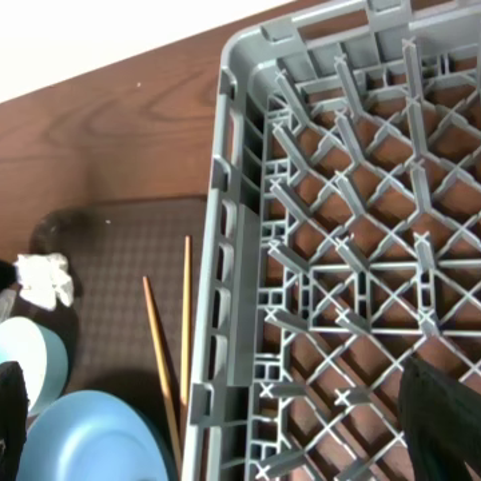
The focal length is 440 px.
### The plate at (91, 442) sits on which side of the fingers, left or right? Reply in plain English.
With the gripper as reference, the plate at (91, 442) sits to the left.

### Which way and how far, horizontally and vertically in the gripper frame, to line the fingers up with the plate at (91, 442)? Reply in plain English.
In the gripper frame, pointing the fingers straight at the plate at (91, 442) calls for a shift of 13.4 centimetres left and 31.5 centimetres down.

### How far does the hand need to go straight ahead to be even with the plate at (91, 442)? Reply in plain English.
Projected onto the approach axis, the distance from the fingertips to the plate at (91, 442) comes to 25.3 centimetres.

